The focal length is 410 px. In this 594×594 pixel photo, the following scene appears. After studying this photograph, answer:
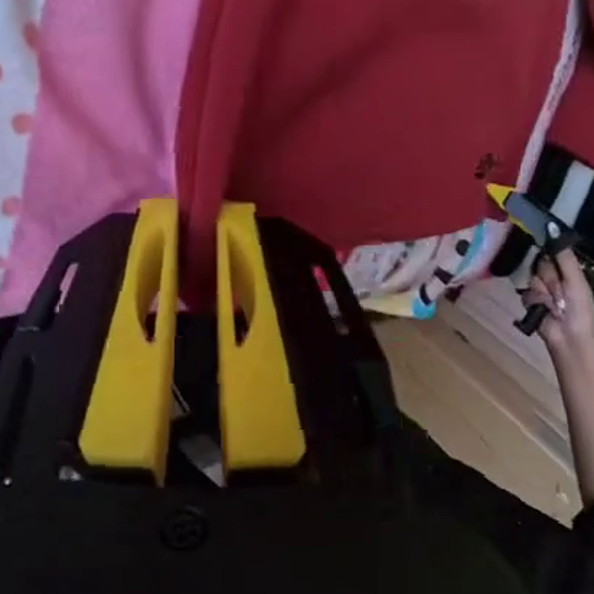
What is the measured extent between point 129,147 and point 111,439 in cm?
9.3

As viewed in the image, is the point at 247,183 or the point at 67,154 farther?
the point at 247,183

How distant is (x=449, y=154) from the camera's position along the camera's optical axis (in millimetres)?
265

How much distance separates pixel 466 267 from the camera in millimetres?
456

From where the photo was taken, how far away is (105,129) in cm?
10.6

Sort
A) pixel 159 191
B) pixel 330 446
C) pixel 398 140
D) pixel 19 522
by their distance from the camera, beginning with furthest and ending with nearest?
pixel 398 140
pixel 159 191
pixel 330 446
pixel 19 522

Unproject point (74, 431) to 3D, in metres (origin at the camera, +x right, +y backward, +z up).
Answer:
(-0.037, -0.063, -0.025)

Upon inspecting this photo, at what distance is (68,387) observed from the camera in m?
0.067

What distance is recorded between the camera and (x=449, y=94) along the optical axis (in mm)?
225

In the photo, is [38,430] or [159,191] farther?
[159,191]

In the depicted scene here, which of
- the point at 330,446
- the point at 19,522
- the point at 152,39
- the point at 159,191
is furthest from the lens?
the point at 159,191

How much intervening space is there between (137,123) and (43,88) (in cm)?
3.3

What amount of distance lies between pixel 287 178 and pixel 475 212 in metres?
0.253

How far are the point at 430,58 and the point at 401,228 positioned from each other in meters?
0.112

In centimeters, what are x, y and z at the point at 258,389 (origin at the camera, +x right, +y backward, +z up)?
(-0.7, -7.6, -1.8)

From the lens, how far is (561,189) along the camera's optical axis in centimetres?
50.5

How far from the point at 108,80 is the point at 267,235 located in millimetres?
66

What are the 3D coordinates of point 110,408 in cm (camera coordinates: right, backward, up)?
(-3.2, -6.7, -2.1)

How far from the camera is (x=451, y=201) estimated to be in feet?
1.010

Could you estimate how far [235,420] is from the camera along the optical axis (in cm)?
7.1

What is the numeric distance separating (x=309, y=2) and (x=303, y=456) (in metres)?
0.147

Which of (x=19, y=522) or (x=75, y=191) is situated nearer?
(x=19, y=522)

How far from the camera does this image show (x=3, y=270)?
11.6 cm
